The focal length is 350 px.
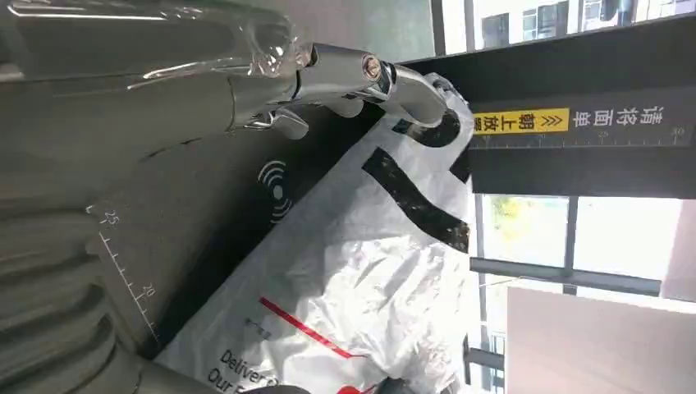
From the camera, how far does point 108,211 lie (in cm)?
18.2

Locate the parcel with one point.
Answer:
[369,280]
